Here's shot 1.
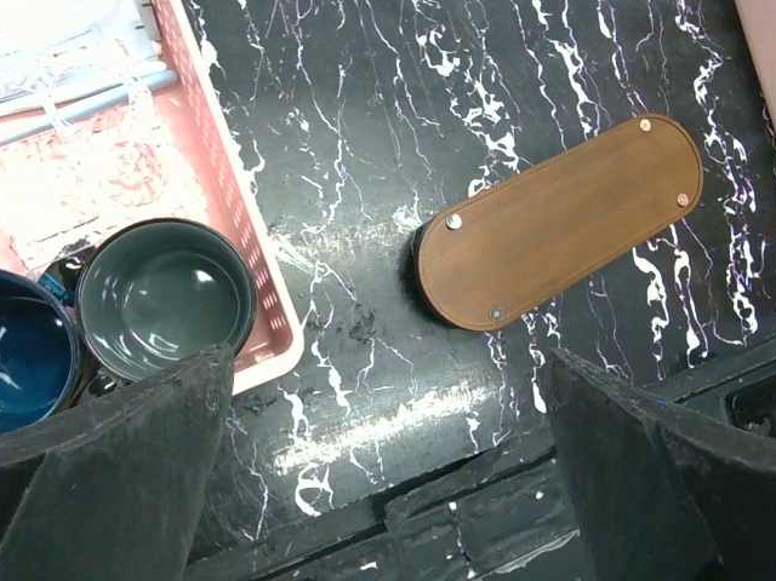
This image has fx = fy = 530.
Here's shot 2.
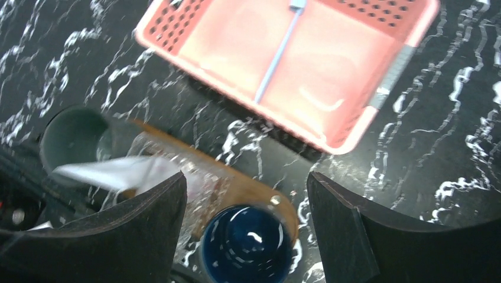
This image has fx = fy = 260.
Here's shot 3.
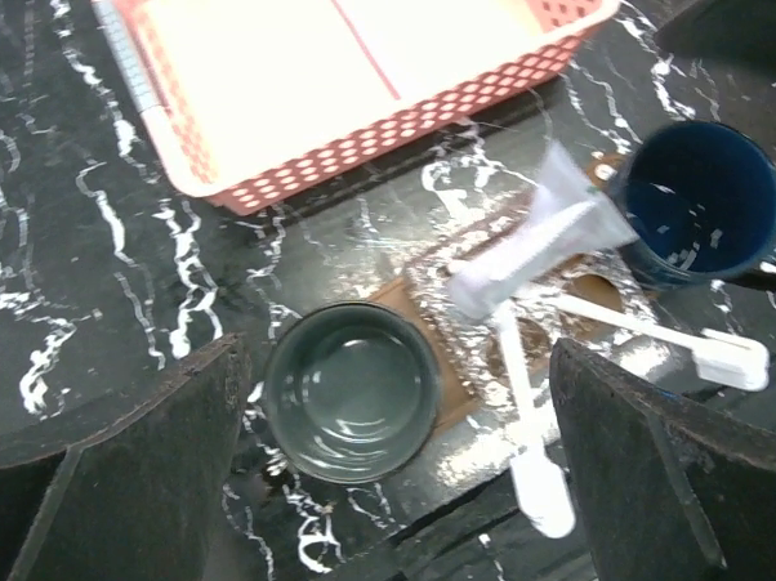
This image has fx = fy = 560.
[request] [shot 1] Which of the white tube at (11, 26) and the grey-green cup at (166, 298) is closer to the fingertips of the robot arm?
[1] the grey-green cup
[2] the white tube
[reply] [1] the grey-green cup
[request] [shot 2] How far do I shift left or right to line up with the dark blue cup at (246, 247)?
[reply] right 0.002 metres
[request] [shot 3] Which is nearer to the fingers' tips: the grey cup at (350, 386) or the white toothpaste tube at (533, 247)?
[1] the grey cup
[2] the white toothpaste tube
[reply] [2] the white toothpaste tube
